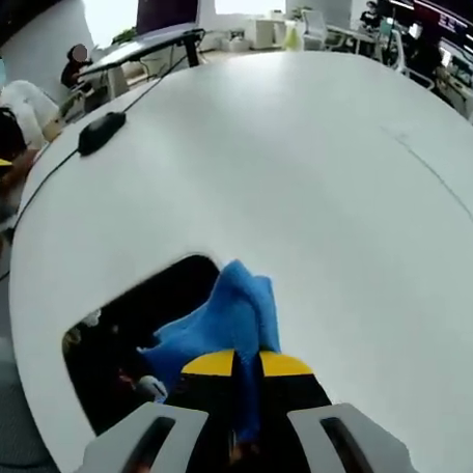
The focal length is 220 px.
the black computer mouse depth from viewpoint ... 0.249 m
